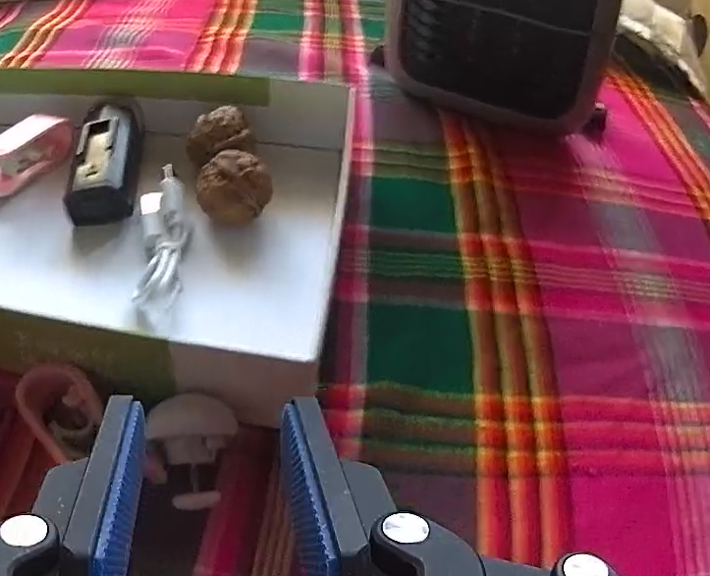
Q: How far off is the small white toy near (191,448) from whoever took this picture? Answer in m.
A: 0.15m
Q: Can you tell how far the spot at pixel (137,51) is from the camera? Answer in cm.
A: 33cm
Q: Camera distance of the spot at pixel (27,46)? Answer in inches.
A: 13in
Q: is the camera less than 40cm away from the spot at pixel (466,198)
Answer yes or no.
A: yes
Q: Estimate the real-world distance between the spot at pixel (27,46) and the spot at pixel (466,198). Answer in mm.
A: 300mm
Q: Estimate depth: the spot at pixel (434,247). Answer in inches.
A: 9in
